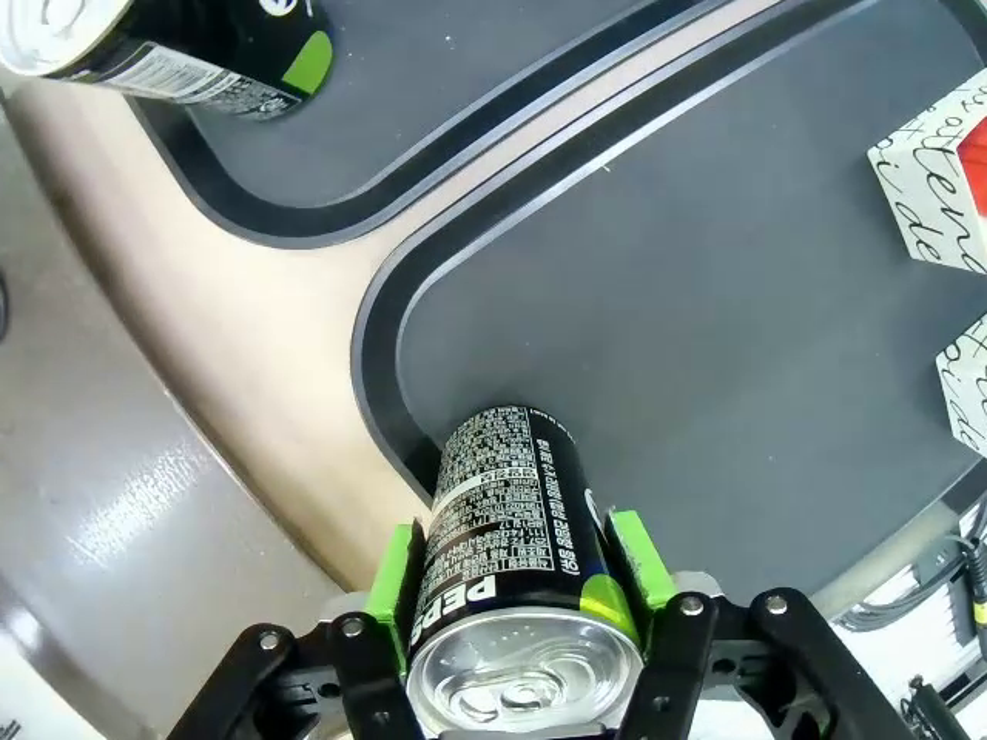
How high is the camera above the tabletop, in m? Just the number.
0.204
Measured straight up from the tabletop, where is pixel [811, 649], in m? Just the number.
0.138
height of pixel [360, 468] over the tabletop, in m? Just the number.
0.000
